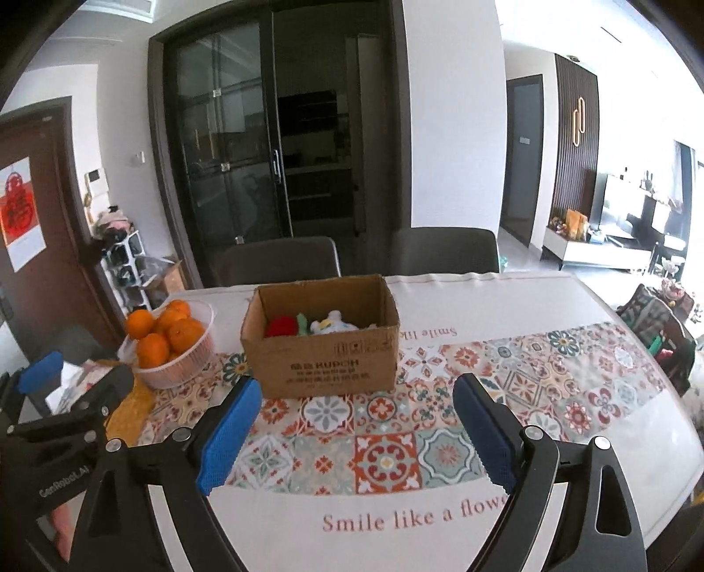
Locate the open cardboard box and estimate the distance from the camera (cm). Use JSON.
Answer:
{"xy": [325, 365], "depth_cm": 40.8}

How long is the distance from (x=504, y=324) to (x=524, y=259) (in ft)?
8.018

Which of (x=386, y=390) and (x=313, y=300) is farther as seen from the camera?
(x=313, y=300)

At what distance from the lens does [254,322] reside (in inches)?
17.44

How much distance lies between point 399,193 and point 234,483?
1546mm

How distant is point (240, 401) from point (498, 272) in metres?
0.922

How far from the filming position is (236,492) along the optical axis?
12.03 inches

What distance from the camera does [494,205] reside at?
147.3cm

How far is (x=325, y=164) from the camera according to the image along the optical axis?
3141mm

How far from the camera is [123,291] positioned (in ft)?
4.911

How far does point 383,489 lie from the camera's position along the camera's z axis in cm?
31.6

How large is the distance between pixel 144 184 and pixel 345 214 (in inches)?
98.55

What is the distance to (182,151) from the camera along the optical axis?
1295 millimetres

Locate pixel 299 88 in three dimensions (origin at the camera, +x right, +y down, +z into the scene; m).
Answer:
(-0.725, -2.742, 2.605)

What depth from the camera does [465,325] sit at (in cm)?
59.9

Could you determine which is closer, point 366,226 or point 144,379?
point 144,379

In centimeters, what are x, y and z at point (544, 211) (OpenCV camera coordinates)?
(204.4, -98.7, 229.8)

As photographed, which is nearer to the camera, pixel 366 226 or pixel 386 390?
pixel 386 390
